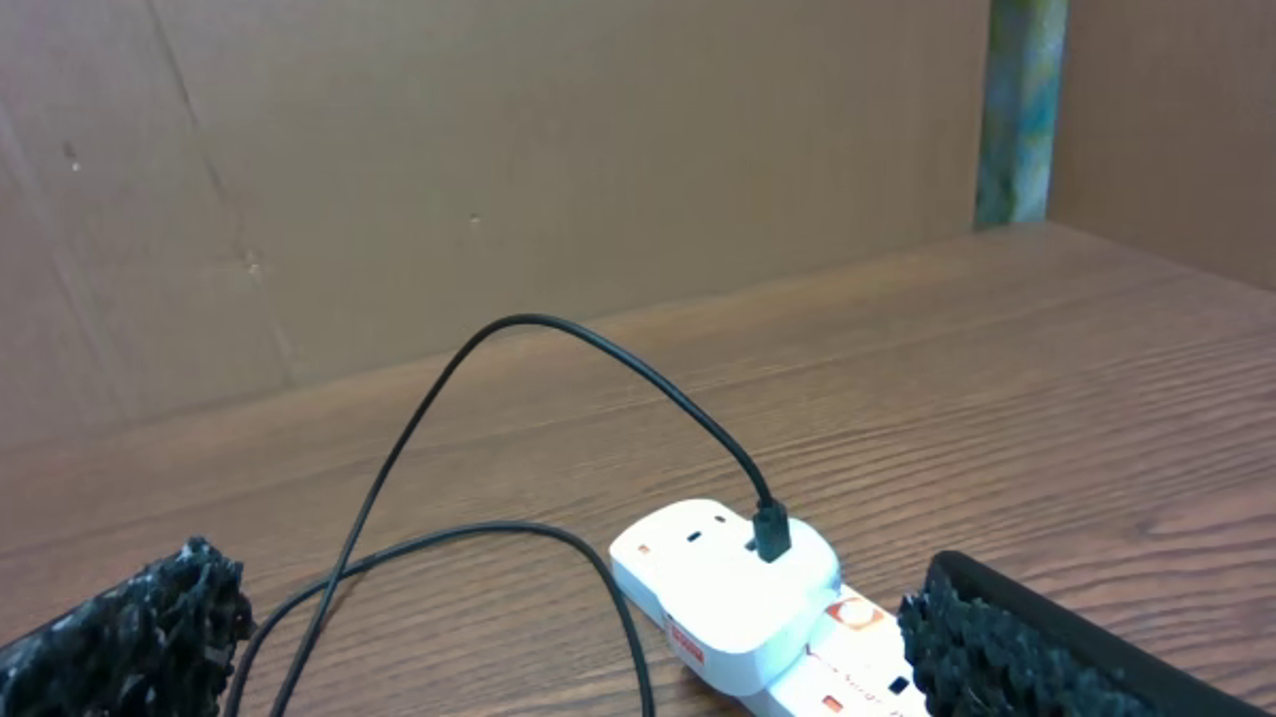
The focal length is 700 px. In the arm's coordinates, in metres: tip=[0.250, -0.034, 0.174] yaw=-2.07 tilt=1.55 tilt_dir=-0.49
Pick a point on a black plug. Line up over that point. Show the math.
Black plug: pixel (769, 530)
Spot straight below the gripper: below the image
Error right in the image ≈ 0.048 m
Error up in the image ≈ 0.135 m
Image right, in the arm's axes = (cos(yaw), sin(yaw)) = (cos(-2.07), sin(-2.07)) = (-0.479, -0.878)
Image up, in the arm's axes = (-sin(yaw), cos(yaw)) = (0.878, -0.479)
Move = error right × image right + error up × image up = 0.048 × (-0.479, -0.878) + 0.135 × (0.878, -0.479) = (0.096, -0.107) m
Target = tip + move = (0.250, -0.034) + (0.096, -0.107) = (0.346, -0.141) m
Length of the move = √(0.096² + (-0.107)²) = 0.144 m
Lined up to begin with (within 0.02 m)? 0.144 ≥ 0.02, so no
